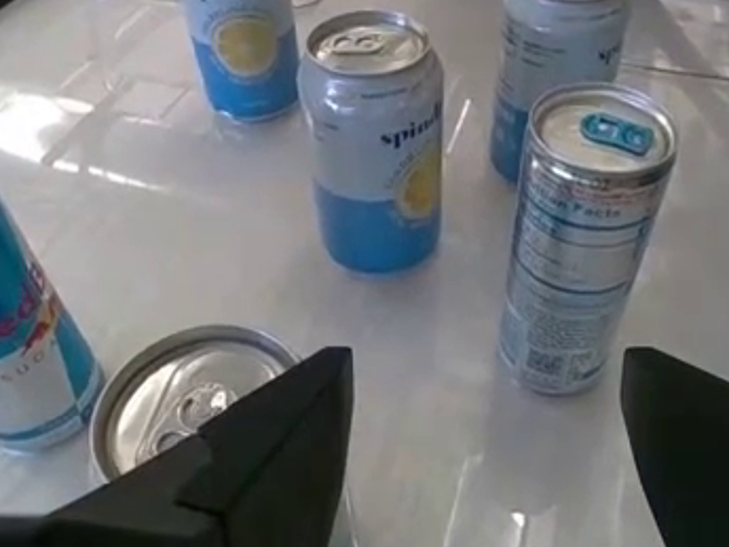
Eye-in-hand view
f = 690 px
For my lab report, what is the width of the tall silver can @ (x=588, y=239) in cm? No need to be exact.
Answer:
~5 cm
